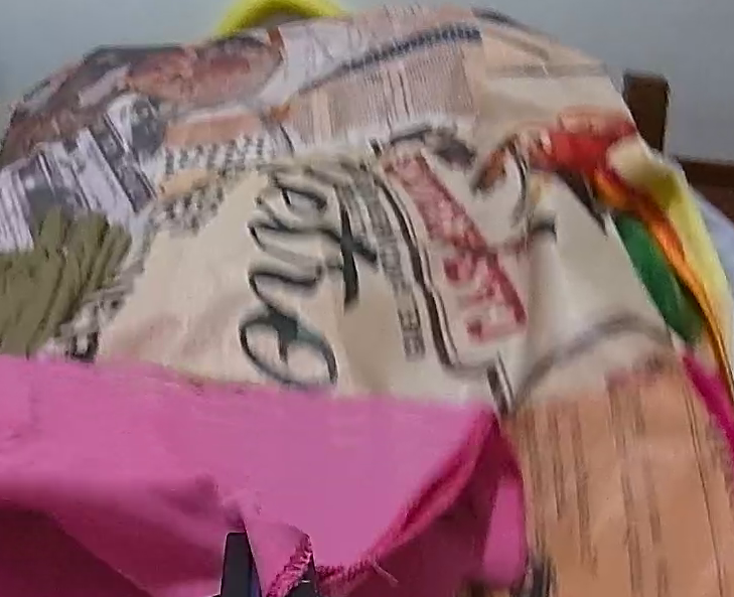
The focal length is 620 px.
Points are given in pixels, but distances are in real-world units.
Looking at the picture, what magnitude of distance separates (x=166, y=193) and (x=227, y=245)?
0.207 m

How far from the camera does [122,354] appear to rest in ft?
1.090

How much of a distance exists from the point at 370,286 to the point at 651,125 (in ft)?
2.320

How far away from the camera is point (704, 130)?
1504mm

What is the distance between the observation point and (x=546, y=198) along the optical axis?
0.368 meters

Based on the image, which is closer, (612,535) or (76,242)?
(612,535)

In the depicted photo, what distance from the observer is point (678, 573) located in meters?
0.218

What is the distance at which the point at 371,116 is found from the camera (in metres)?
0.591

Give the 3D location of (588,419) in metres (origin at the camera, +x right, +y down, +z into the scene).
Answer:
(0.110, 0.055, 0.288)

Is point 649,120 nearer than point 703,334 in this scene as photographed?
No

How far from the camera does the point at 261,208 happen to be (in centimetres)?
42.4

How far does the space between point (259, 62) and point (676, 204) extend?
19.64 inches

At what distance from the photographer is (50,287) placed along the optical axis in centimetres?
42.3

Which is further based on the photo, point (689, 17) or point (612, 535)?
point (689, 17)

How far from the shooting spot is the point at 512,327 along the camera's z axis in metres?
0.350

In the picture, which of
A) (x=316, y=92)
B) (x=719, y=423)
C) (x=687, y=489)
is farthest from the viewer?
(x=316, y=92)

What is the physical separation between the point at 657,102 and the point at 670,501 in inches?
30.21

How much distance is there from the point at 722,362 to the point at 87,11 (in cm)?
160.4

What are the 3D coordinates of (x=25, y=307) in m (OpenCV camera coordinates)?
(-0.261, 0.000, 0.427)

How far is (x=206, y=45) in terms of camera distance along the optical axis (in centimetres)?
76.5

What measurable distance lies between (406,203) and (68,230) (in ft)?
0.946

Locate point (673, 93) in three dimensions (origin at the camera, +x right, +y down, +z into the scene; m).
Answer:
(0.824, -0.568, 1.452)

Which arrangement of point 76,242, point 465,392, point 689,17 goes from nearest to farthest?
point 465,392
point 76,242
point 689,17
